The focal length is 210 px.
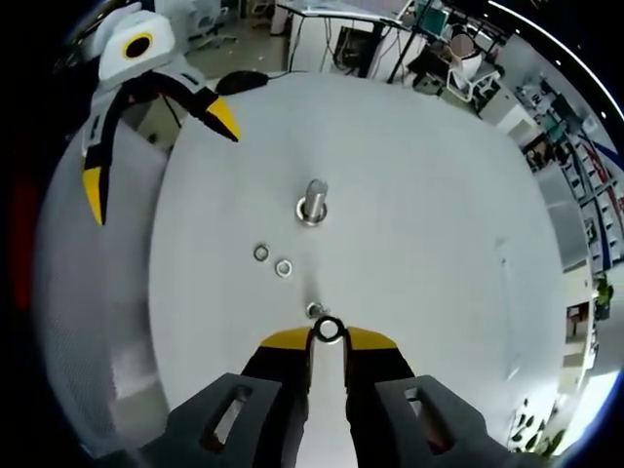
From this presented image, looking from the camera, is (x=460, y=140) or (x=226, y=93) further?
(x=460, y=140)

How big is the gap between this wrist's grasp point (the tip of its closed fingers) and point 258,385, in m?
0.081

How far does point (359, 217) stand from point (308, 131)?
0.166 m

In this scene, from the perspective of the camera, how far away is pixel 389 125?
341 millimetres

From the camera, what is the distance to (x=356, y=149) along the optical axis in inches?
11.89

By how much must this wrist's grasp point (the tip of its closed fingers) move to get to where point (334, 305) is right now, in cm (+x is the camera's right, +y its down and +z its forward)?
(1.2, 1.4, 9.7)

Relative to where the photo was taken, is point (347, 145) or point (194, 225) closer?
point (194, 225)

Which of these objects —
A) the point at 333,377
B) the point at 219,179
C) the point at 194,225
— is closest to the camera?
the point at 333,377

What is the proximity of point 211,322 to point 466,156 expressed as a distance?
0.569 metres

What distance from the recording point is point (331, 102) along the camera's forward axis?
0.337m

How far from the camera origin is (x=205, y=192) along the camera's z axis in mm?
241

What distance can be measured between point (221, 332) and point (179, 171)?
23.4cm

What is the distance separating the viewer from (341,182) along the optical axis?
0.276 meters

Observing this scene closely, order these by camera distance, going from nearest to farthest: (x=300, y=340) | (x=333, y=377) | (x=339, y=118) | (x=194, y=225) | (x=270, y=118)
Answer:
(x=300, y=340), (x=333, y=377), (x=194, y=225), (x=270, y=118), (x=339, y=118)

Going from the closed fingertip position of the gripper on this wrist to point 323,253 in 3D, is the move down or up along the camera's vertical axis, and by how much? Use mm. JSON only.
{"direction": "up", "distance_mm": 43}

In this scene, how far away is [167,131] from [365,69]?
1416 millimetres

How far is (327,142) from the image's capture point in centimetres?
29.7

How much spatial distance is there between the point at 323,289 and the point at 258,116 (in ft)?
0.968

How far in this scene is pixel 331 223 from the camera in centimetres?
25.4

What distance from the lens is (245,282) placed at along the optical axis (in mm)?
215

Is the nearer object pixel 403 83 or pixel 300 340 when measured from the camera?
pixel 300 340

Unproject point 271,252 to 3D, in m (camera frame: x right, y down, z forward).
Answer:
(-0.056, 0.016, 0.230)

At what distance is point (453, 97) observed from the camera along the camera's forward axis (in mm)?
1805

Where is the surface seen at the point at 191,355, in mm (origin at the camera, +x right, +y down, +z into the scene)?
(-148, 135, 175)

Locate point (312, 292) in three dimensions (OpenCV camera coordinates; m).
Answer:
(-0.009, 0.061, 0.223)

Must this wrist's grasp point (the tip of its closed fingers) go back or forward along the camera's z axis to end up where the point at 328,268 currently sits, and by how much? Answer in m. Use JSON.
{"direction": "forward", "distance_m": 0.109}

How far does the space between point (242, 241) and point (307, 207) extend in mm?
86
